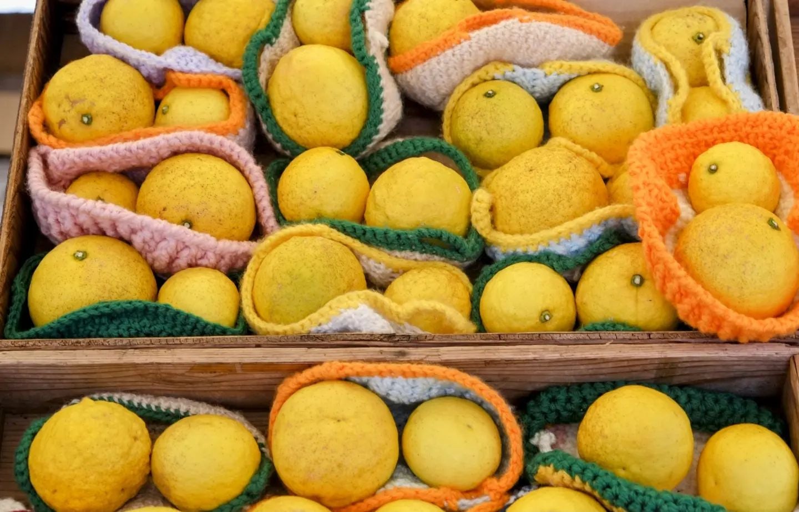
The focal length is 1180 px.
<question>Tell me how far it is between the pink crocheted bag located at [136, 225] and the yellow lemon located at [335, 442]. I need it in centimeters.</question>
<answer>20.8</answer>
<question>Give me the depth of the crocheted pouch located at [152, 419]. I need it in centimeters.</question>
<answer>72.6</answer>
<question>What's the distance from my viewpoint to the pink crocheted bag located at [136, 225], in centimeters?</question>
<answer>77.2</answer>
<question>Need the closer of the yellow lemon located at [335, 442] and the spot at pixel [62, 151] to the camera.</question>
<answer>yellow lemon located at [335, 442]</answer>
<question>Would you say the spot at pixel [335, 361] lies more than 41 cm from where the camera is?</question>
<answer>yes</answer>
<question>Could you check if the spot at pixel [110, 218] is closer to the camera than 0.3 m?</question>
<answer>no</answer>
